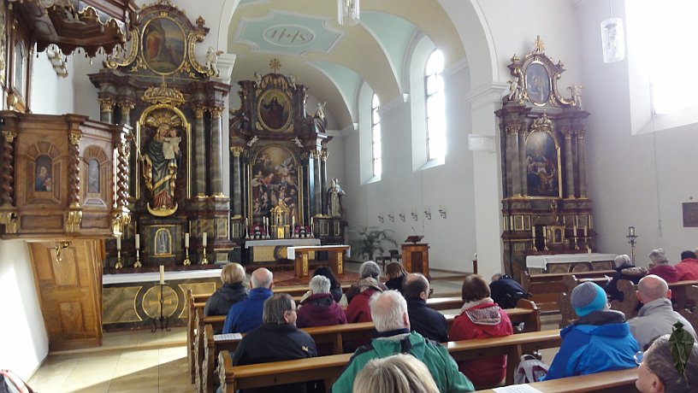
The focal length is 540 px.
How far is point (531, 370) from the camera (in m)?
3.639
